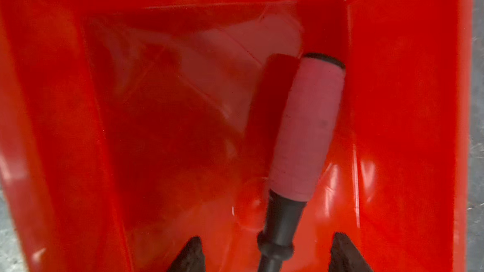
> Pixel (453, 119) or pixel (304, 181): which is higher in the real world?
Pixel (453, 119).
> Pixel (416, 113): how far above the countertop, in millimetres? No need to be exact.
Approximately 40 millimetres.
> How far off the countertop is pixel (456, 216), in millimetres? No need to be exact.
Approximately 57 millimetres.
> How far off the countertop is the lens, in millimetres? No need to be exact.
Approximately 125 millimetres.
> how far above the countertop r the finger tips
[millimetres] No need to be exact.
Approximately 46 millimetres.
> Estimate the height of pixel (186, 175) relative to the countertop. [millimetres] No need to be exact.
Approximately 0 millimetres.
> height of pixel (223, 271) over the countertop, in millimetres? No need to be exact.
Approximately 0 millimetres.
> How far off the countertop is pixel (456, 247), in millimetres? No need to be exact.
Approximately 57 millimetres.
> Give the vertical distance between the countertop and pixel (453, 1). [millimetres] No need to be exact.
Approximately 55 millimetres.
